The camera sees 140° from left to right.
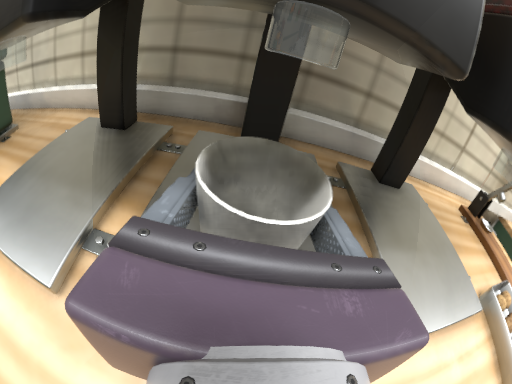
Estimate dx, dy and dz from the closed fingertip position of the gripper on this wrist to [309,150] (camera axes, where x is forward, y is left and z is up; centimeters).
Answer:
(23.9, -11.2, 8.4)

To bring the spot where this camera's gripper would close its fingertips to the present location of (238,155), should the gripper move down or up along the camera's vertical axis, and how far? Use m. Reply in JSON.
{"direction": "up", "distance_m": 0.028}

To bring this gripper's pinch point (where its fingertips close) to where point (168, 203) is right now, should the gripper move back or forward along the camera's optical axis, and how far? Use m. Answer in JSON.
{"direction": "back", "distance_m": 0.080}

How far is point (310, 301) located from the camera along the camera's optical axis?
5.3 centimetres

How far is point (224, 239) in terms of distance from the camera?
0.241 ft

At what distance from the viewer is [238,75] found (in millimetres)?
409

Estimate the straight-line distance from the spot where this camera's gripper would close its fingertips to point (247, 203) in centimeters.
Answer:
2.8

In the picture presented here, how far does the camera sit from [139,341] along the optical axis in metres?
0.032

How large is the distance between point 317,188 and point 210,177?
8.3 centimetres

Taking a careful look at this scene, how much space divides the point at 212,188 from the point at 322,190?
8.7 cm

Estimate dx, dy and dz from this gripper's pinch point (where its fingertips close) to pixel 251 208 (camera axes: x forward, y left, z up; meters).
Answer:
(0.026, 0.005, -0.020)

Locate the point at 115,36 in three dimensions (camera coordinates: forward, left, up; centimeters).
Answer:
(20.6, 21.6, 23.9)

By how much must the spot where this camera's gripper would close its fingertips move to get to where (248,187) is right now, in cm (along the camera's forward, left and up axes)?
(1.2, 0.8, 0.1)

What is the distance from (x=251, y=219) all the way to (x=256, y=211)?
114 millimetres

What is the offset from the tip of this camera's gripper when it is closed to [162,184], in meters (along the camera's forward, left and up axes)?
(0.042, 0.110, 0.006)

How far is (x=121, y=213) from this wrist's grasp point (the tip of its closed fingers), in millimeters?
153

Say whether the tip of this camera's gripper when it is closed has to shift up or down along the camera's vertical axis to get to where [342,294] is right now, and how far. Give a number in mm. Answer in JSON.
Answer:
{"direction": "down", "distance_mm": 36}

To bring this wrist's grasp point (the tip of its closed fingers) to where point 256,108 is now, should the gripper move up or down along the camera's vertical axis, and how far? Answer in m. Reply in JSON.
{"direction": "up", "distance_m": 0.117}

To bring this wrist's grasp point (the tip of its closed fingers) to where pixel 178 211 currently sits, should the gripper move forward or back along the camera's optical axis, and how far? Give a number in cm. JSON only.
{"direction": "back", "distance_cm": 8.2}

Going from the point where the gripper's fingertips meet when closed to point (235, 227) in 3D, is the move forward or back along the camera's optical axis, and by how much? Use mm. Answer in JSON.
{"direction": "back", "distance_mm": 79}
